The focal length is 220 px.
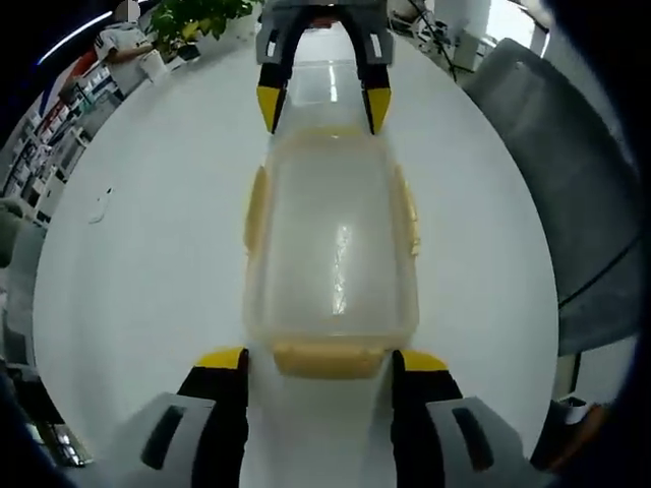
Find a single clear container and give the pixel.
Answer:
[331,239]

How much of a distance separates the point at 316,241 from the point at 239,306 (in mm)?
71

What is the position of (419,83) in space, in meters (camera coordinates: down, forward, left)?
(-0.264, 0.235, -0.153)

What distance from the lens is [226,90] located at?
259 millimetres

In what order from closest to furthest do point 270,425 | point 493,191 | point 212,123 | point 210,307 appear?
point 270,425
point 210,307
point 493,191
point 212,123

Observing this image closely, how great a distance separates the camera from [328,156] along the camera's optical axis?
0.586 feet

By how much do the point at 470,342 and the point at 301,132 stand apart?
0.24 metres

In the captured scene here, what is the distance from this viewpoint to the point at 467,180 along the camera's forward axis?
0.538ft

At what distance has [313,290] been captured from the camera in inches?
5.47

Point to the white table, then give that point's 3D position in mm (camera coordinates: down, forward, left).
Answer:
(153, 254), at (3, 158, 160)

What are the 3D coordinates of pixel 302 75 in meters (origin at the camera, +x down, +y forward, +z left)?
(-0.274, 0.251, 0.030)

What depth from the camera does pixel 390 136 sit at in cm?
18.6

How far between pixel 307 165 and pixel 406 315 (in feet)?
0.47

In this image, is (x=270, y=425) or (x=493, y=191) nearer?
(x=270, y=425)

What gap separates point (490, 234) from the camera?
0.473ft

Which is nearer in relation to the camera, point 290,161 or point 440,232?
point 440,232

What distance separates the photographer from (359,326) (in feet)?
0.42

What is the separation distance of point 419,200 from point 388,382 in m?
0.14

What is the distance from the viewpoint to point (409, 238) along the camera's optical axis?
14.6cm
